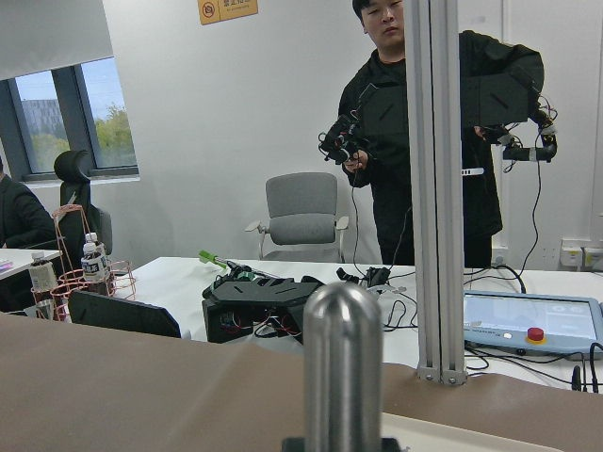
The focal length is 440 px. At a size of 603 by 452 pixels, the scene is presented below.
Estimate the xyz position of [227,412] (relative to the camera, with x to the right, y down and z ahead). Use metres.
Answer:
(-0.111, 0.278, 0.642)

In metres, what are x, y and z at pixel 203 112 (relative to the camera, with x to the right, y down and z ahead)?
(-0.647, -0.736, 2.857)

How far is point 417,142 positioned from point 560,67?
1.98 meters

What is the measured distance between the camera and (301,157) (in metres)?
2.71

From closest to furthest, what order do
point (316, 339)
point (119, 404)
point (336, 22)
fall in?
point (316, 339)
point (119, 404)
point (336, 22)

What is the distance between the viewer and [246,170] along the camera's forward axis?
2873mm

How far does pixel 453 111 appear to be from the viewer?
53.8cm

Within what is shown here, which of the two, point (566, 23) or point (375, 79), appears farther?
point (566, 23)

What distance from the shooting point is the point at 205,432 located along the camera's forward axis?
60.8 cm

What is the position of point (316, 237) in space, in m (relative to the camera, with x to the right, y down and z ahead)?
(0.080, 0.078, 2.594)

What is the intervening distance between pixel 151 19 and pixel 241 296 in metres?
2.47

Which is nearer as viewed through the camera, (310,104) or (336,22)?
(336,22)

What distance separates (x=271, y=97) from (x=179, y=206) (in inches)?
42.18

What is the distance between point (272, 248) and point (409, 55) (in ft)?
7.76

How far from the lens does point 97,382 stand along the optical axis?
75.9 cm

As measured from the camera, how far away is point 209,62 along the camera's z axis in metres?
2.74

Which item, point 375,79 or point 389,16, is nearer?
point 389,16

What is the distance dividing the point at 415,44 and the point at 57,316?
1.10 m

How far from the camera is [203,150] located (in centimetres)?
294.2

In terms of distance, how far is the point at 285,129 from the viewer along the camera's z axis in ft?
8.85

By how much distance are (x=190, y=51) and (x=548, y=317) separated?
2562mm

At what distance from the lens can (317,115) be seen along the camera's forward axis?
259.7 cm

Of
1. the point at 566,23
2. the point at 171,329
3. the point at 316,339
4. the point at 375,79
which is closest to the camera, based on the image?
the point at 316,339
